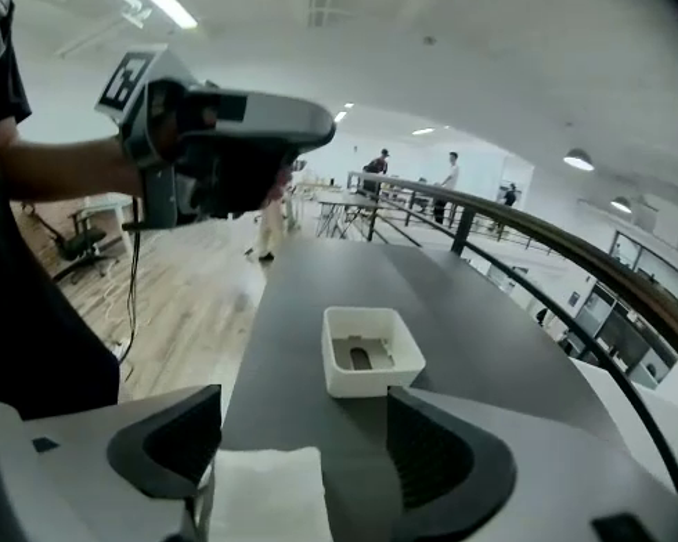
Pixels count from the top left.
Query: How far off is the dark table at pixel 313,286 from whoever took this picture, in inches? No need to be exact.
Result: 21 in.
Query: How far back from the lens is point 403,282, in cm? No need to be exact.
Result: 64 cm.
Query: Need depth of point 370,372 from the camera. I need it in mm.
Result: 255 mm.
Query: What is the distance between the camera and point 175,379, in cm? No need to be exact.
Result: 90 cm.
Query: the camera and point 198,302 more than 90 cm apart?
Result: Yes.
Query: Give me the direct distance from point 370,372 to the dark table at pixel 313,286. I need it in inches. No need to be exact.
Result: 13 in.
